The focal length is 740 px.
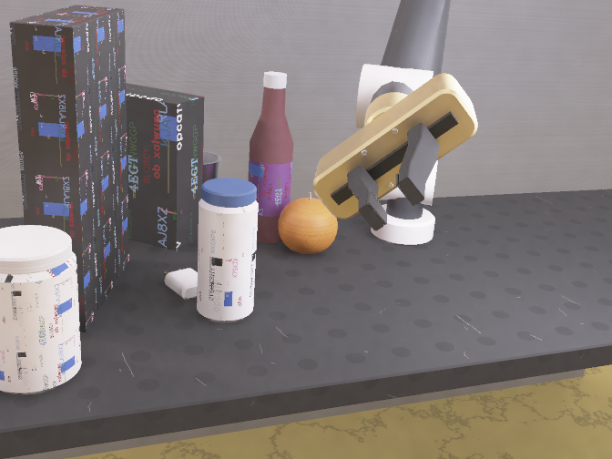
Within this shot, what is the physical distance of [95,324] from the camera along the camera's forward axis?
31.47 inches

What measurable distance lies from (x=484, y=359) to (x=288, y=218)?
1.079 feet

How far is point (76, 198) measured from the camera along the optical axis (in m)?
0.729

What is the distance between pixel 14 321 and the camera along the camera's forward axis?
0.641 metres

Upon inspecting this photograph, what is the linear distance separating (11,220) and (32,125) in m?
0.393

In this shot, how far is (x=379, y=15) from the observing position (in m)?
1.453

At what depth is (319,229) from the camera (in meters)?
0.974

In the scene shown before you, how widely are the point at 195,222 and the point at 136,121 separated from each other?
15.9 cm

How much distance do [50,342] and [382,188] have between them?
32.6 cm

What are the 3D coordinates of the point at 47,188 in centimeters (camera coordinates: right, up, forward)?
(-24.9, 4.0, 72.5)

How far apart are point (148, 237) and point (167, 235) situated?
0.030m

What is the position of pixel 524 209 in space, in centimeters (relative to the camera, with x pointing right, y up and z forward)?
(37.3, 3.3, 125.6)

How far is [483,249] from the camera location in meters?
1.076

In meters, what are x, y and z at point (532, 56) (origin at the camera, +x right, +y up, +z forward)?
(0.494, 0.376, 1.601)

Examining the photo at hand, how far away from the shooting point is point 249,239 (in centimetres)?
79.2

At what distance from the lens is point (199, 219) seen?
0.789 meters

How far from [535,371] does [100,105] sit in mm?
546

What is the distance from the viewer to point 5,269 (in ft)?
2.056

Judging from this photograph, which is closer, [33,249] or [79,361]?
[33,249]
